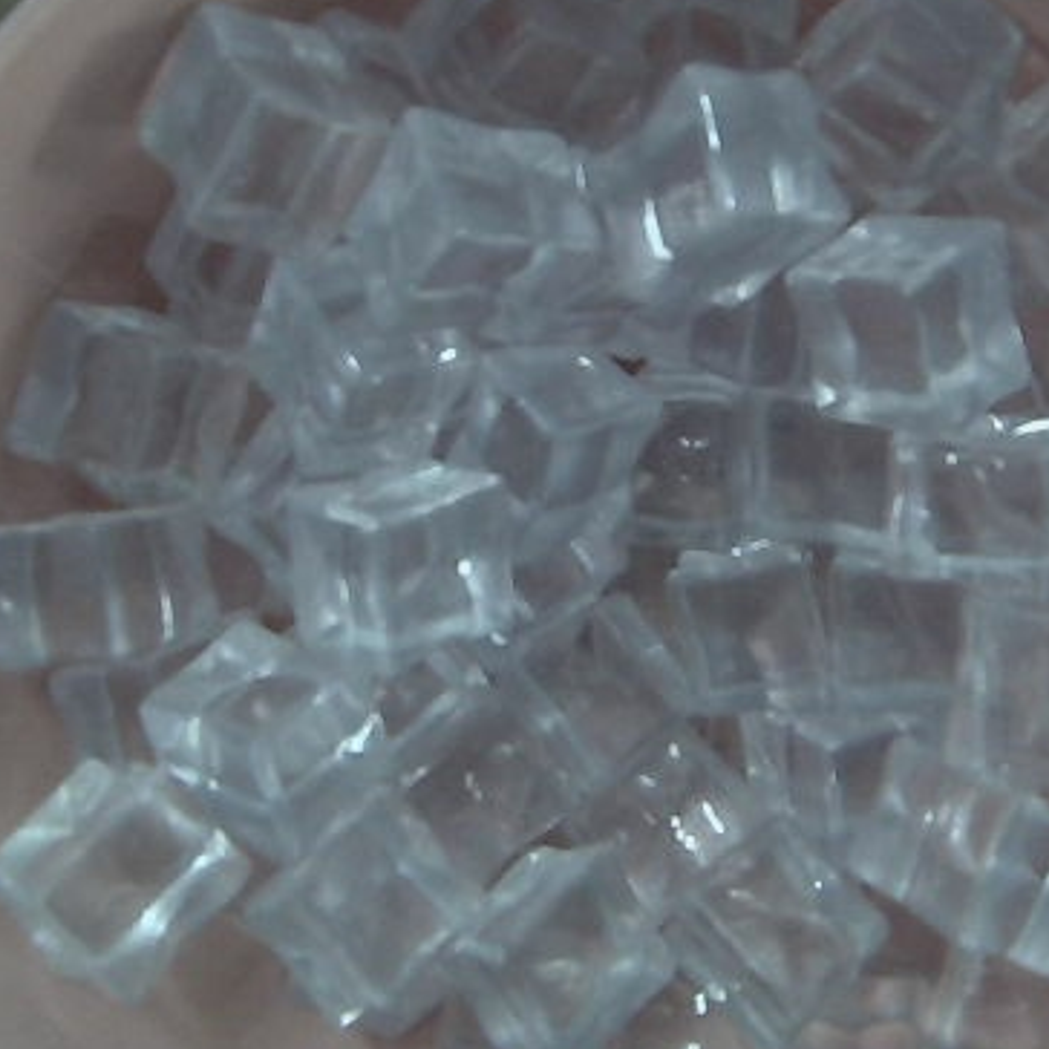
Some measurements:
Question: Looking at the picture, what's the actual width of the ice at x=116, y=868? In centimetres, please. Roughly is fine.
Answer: I'd put it at 3 centimetres.

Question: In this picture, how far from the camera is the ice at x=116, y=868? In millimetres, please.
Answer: Roughly 170 millimetres.

